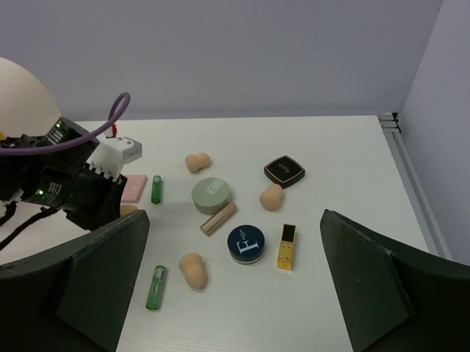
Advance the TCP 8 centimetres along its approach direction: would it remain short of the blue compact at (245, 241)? yes
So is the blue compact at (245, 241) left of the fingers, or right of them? right
